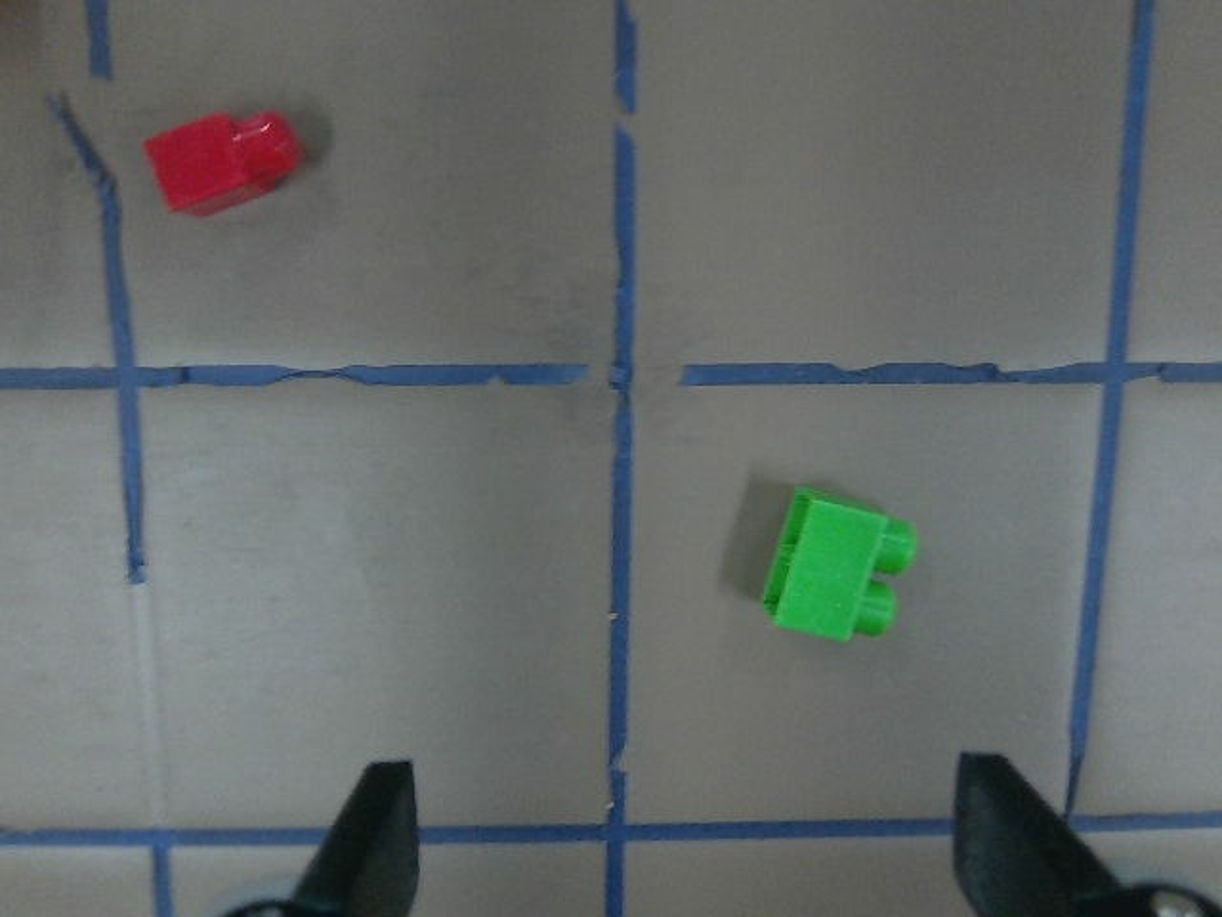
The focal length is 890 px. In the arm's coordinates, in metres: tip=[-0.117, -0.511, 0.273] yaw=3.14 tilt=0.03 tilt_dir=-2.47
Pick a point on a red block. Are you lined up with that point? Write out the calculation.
Red block: pixel (214, 163)
Going straight down, the gripper lands at: (629, 521)
Offset right in the picture ≈ -0.175 m
Offset up in the picture ≈ 0.167 m
Picture right, in the arm's axes = (cos(yaw), sin(yaw)) = (cos(3.14), sin(3.14)) = (-1.000, 0.002)
Picture up, in the arm's axes = (-sin(yaw), cos(yaw)) = (-0.002, -1.000)
Move = offset right * picture right + offset up * picture up = -0.175 * (-1.000, 0.002) + 0.167 * (-0.002, -1.000) = (0.175, -0.167) m
New position = tip + move = (-0.117, -0.511) + (0.175, -0.167) = (0.058, -0.678) m
Distance to move = sqrt(0.175^2 + (-0.167)^2) = 0.242 m
Lined up (within 0.02 m)? 0.242 >= 0.02, so no
